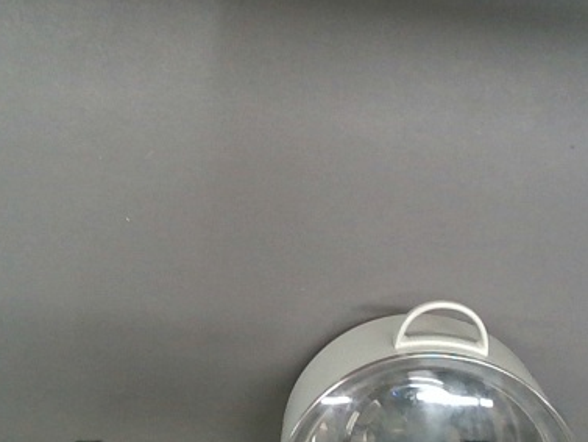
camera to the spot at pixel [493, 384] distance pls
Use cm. 45.9cm or so.
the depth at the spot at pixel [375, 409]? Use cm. Looks like 55.1cm.
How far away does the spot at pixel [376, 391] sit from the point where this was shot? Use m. 0.545m or so.
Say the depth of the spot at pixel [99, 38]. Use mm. Roughly 574mm.
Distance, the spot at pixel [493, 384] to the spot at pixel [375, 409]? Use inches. About 5.1in apart.
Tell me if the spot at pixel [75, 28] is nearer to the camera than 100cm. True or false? true
